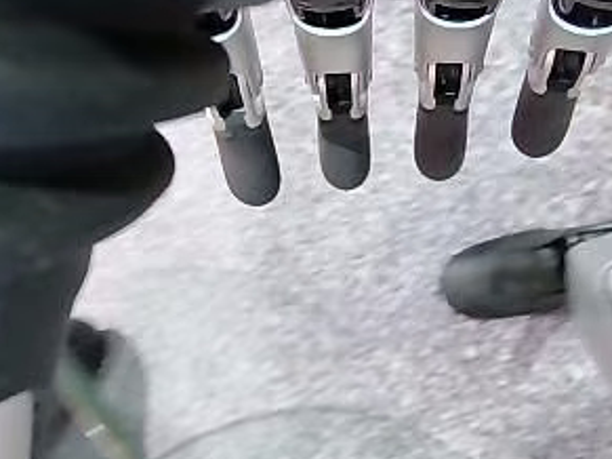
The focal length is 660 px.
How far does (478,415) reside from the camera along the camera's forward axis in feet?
1.862

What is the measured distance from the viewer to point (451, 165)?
0.184 metres

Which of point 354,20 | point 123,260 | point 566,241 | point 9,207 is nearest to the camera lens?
point 9,207

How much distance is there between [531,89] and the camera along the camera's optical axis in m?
0.166

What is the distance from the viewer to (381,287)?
1.962 feet

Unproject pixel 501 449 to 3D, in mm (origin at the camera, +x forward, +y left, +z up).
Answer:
(561, -174, -195)

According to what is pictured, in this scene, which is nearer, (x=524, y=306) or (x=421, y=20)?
(x=421, y=20)

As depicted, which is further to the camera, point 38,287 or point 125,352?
point 125,352

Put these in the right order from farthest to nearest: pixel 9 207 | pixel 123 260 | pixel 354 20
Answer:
pixel 123 260
pixel 354 20
pixel 9 207

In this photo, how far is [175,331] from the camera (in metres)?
0.667

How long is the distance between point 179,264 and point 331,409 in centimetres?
20.3

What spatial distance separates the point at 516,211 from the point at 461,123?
0.425m

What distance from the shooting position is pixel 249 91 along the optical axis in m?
0.147

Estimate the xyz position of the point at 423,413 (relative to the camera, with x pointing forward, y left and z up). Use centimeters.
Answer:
(58.1, -10.6, -16.6)

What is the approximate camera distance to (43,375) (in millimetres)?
67

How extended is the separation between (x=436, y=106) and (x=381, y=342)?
0.450m

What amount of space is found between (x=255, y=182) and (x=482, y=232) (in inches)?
16.98

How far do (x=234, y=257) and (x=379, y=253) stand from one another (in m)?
0.140

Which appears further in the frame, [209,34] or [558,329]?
[558,329]

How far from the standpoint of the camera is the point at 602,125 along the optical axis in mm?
554

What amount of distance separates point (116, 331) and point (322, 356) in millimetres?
217

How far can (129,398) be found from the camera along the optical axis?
68.4cm

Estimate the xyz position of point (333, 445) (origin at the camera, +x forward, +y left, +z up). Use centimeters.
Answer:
(60.9, -2.5, -20.3)
